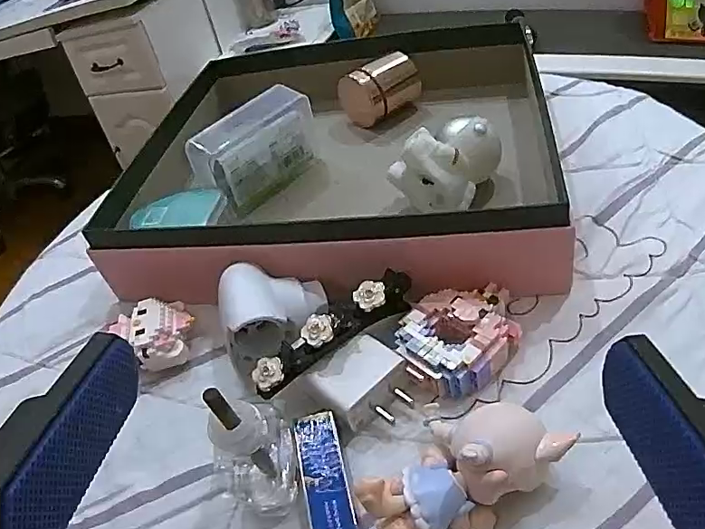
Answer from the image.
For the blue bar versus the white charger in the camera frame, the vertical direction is down.
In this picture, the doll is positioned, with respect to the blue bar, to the right.
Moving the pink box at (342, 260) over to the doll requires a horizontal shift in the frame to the right.
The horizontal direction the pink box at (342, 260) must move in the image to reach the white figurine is right.
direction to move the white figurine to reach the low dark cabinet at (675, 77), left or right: right
